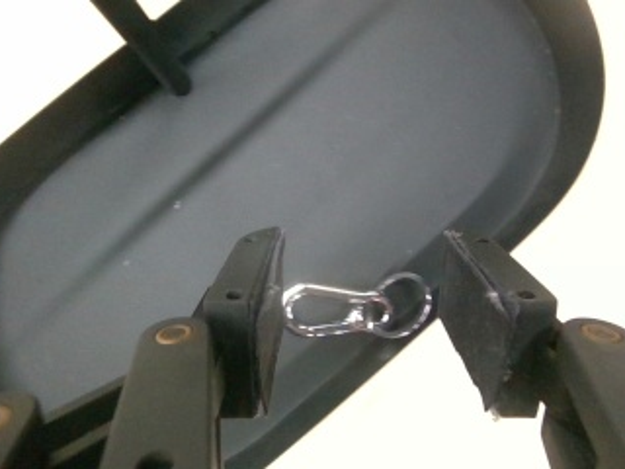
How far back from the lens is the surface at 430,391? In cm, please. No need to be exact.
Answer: 19 cm
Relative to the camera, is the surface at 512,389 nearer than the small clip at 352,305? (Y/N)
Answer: Y
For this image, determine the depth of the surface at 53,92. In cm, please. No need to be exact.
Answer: 19 cm
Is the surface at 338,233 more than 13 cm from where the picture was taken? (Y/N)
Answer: Y
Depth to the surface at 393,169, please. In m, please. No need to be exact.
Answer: 0.19 m
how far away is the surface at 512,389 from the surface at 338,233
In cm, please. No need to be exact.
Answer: 12 cm
